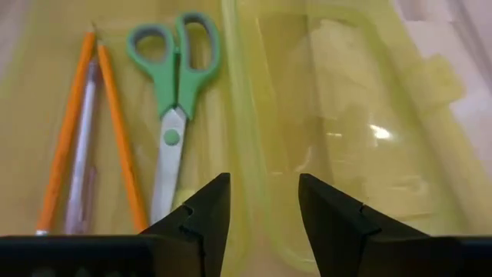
TCP centering move for the empty lid located at (347, 122): right: 0.06 metres / up: 0.01 metres
